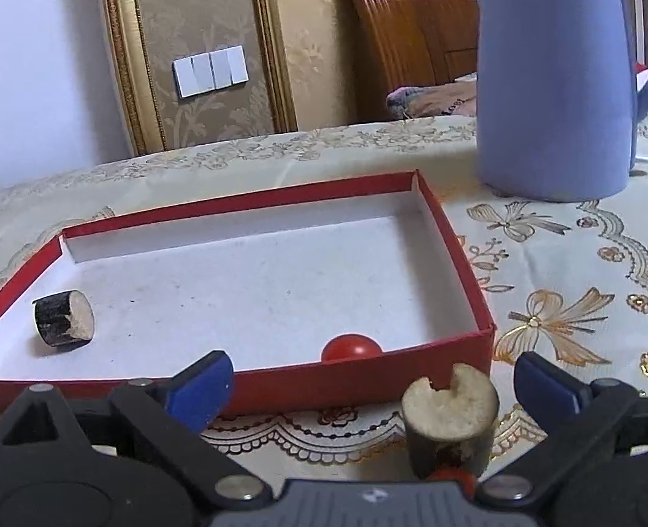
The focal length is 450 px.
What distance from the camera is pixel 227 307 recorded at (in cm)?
28.1

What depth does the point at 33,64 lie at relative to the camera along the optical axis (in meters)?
0.81

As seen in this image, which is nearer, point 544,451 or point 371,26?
point 544,451

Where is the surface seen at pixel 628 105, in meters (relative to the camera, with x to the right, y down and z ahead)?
(0.251, -0.131, 0.303)

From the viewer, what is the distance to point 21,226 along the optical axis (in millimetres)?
520

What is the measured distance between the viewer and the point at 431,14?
1.20 metres

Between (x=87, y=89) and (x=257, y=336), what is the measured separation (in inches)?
37.27

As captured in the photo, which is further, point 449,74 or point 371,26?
point 449,74

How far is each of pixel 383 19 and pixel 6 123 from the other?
99.7cm

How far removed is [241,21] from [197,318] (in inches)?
36.73

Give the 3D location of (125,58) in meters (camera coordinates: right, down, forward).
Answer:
(-0.438, -0.430, 0.848)

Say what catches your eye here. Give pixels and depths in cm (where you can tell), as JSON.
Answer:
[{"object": "upright dark-skinned cut stub", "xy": [451, 426], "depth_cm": 14.1}, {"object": "cherry tomato", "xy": [350, 346]}, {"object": "blue kettle", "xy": [561, 64], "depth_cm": 29.2}]

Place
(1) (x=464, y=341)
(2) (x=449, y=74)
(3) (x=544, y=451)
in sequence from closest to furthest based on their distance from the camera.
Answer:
1. (3) (x=544, y=451)
2. (1) (x=464, y=341)
3. (2) (x=449, y=74)

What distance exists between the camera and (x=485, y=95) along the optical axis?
0.36 metres

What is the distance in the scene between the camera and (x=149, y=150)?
95.1 centimetres

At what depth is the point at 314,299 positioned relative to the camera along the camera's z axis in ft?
0.89

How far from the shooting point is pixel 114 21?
804 millimetres

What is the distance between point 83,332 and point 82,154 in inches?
34.04
